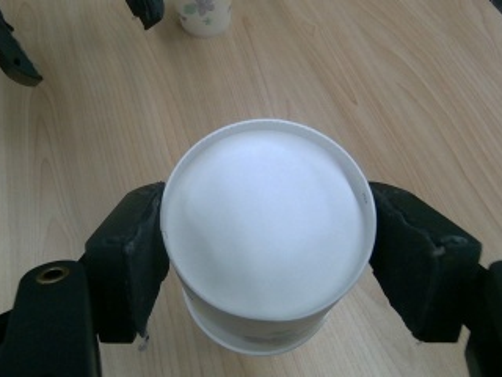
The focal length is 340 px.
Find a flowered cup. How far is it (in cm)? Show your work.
Pixel: (212, 22)
Edges: (179, 18), (229, 18)
Span in pixels = 229 - 179 = 50 px
Real span ≈ 5.0 cm
Depth = focal length · real span / span in pixels = 340 · 5.0 / 50 = 34.0 cm
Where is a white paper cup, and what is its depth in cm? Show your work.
Pixel: (267, 215)
Edges: (178, 165), (343, 295)
Span in pixels = √((343 - 178)² + (295 - 165)²) = 210 px
Real span ≈ 5.1 cm
Depth = focal length · real span / span in pixels = 340 · 5.1 / 210 = 8.3 cm
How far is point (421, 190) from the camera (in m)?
0.275
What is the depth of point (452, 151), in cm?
28.8
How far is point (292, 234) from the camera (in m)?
0.083
